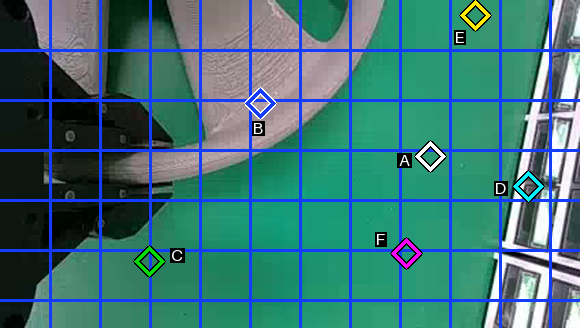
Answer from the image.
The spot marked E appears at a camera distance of 0.315 meters.
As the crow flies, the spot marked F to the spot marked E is 0.264 meters.
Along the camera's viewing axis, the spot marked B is 0.159 meters out.
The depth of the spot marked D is 0.347 meters.
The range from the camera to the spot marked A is 0.295 meters.
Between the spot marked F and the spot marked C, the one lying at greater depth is the spot marked F.
